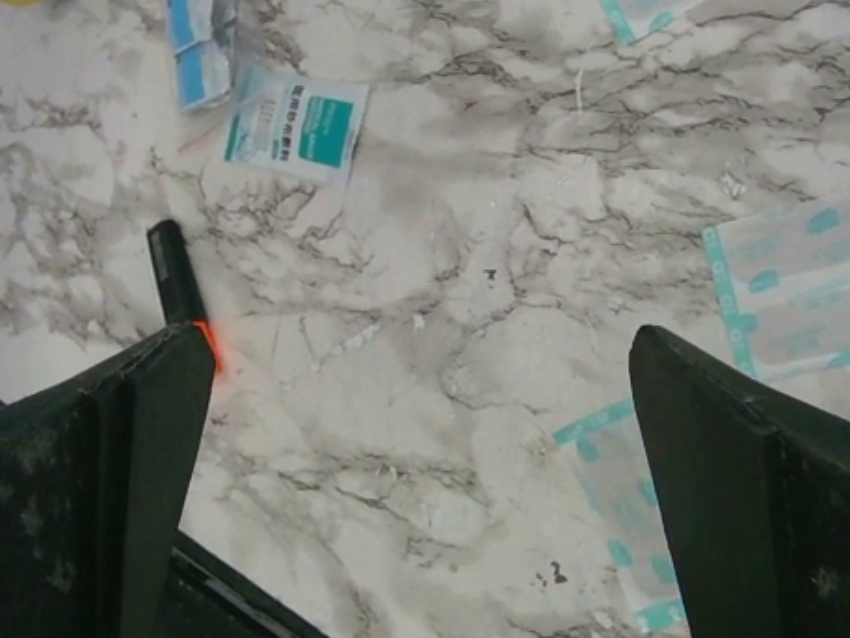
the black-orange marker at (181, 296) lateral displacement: left: 6.0 inches
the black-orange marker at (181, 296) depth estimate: 17.3 inches
